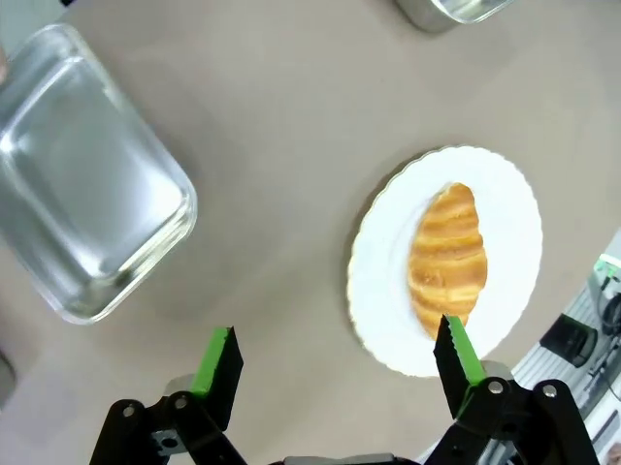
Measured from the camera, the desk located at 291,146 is 261 millimetres away.
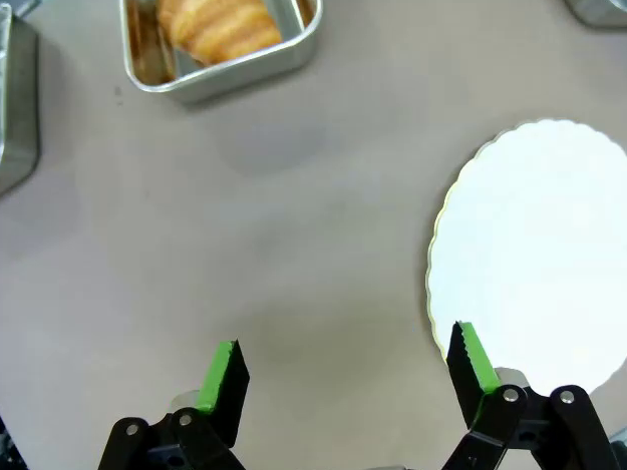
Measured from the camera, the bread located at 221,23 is 208 millimetres away.
